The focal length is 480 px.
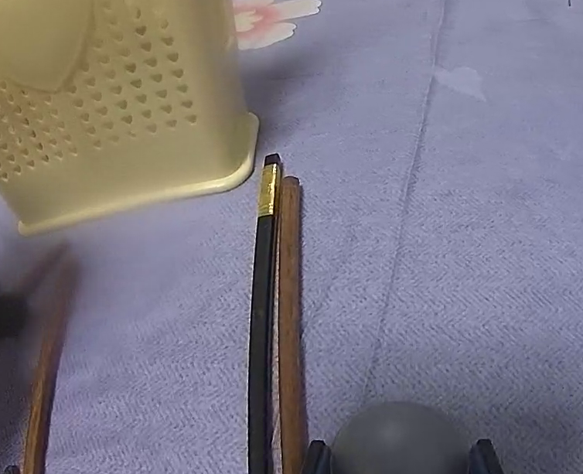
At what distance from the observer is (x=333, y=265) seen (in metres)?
0.170

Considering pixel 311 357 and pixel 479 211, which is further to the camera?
pixel 479 211

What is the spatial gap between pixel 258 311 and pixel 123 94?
0.337 ft

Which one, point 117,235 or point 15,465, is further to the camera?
point 117,235

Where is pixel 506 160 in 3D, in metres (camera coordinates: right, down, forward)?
(0.093, -0.037, 0.195)

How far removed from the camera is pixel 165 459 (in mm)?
130

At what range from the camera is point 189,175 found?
0.687ft

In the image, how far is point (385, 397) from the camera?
5.14 inches

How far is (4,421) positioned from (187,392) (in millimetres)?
83

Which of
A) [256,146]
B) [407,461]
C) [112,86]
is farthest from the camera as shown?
[256,146]

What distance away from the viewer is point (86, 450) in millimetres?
137

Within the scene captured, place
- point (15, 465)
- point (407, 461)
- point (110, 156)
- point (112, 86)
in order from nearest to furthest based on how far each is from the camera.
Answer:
point (407, 461), point (15, 465), point (112, 86), point (110, 156)

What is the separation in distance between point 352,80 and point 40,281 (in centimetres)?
19.3

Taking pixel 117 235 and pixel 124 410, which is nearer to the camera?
pixel 124 410

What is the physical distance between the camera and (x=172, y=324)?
165 millimetres

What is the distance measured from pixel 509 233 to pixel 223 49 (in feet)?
0.442

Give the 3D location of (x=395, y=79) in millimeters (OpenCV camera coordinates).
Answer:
(55, -92, 258)

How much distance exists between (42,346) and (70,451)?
0.049 meters

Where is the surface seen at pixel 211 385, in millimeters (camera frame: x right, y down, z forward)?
(-27, 46, 145)

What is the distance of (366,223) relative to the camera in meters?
0.181

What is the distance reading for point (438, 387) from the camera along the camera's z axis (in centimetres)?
12.9

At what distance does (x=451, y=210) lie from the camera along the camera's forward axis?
0.178m

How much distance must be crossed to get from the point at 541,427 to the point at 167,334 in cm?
12.7
